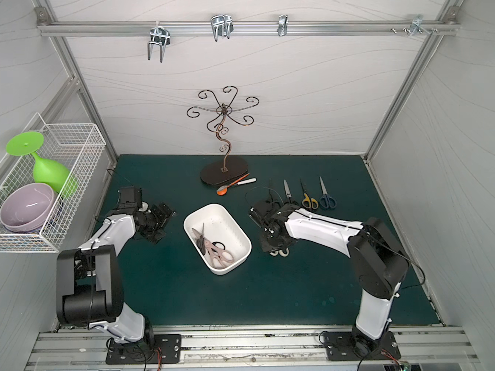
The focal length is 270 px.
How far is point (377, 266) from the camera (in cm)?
49.7
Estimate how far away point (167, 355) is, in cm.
74.4
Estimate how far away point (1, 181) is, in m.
0.628
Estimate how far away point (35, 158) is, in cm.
62.5
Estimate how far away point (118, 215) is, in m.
0.658
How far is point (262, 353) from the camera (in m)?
0.750
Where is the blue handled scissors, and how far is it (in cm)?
(326, 201), 107.4 cm
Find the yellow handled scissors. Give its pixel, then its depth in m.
(308, 203), 1.076 m
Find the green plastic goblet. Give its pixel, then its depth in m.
(55, 174), 0.642 m
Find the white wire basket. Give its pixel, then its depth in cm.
(30, 198), 62.4 cm
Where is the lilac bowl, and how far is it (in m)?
(26, 206), 0.628 m
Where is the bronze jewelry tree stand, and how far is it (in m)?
(228, 170), 1.165 m
